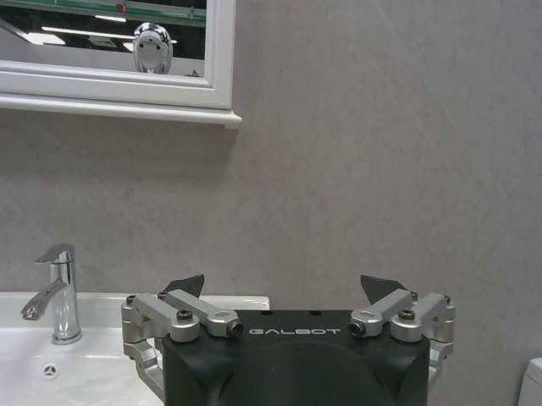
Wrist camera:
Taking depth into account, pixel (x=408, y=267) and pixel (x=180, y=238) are 19.7 inches apart.
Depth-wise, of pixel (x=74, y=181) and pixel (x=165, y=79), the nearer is pixel (x=165, y=79).
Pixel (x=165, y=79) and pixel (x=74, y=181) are 11.3 inches apart.
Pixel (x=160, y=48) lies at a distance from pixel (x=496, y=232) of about 31.2 inches.
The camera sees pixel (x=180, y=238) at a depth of 26.9 inches.
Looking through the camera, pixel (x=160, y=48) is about 22.4 inches away.
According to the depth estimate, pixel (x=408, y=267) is 28.9 inches from the camera.
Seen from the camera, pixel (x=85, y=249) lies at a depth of 26.4 inches.
